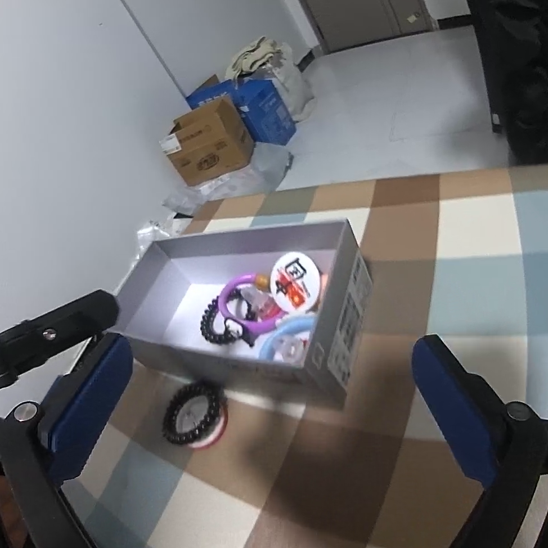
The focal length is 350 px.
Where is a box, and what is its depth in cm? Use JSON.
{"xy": [209, 142], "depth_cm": 112.4}
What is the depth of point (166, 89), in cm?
124.6
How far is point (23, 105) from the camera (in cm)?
78.0
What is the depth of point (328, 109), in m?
1.541
